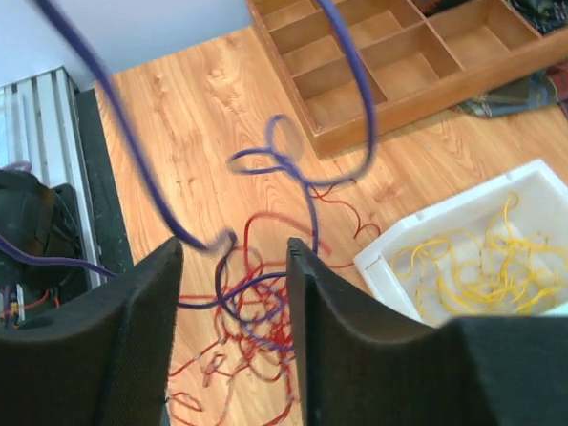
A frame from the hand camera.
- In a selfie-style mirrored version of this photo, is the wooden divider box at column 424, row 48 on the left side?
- yes
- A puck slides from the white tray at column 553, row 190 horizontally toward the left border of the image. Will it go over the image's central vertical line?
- yes
